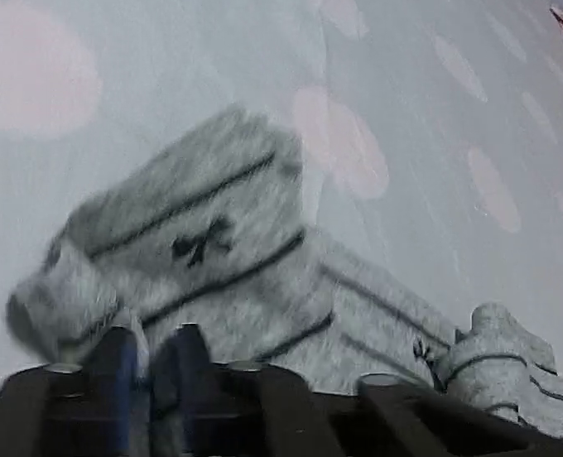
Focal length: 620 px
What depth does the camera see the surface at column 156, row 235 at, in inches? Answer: Around 6.3 in.
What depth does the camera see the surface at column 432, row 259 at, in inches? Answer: Around 12.4 in.
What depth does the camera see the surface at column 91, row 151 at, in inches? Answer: Around 7.7 in.
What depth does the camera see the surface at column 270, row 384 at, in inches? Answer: Around 4.0 in.
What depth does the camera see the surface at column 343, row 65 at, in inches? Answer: Around 14.0 in.
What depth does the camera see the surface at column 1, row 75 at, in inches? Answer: Around 7.3 in.
